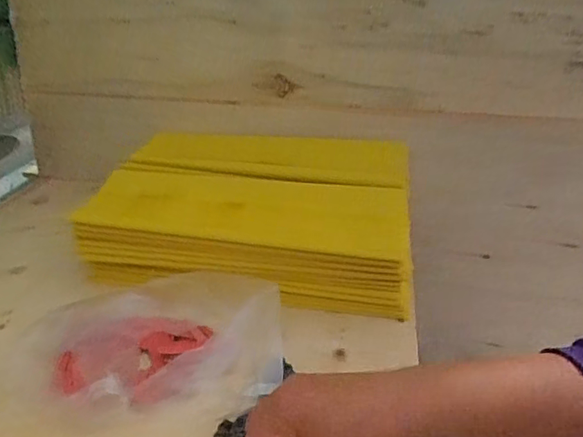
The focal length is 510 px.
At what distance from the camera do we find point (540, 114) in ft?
2.443

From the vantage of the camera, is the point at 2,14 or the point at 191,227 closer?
the point at 191,227

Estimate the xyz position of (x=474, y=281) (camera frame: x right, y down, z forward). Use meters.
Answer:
(0.287, 0.099, 0.825)

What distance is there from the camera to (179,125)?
2.779 feet

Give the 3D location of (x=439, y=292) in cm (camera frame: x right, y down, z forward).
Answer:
(23.5, 11.7, 82.7)

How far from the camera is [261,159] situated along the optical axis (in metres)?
0.677

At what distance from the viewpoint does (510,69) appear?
732 mm

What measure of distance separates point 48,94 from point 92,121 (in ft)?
0.273

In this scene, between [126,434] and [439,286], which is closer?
[126,434]

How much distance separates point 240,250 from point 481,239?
0.432 metres

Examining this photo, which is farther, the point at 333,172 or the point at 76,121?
the point at 76,121

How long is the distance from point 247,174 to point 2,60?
18.43 inches

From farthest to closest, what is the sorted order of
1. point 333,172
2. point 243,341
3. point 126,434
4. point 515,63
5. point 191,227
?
point 515,63
point 333,172
point 191,227
point 243,341
point 126,434

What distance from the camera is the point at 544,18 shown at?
72.4 centimetres

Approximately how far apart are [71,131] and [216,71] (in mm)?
330

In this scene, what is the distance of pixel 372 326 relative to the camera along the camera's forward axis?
0.549 meters

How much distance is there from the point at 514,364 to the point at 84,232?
0.439 m

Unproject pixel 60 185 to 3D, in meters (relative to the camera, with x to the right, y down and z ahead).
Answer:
(-0.395, -0.057, 0.846)

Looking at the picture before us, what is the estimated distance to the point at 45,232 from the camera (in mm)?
696

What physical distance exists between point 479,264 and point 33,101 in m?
0.778

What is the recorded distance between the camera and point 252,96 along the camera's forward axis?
0.765 m

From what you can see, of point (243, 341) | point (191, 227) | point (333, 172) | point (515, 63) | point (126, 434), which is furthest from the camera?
point (515, 63)

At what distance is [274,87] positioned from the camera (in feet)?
2.450
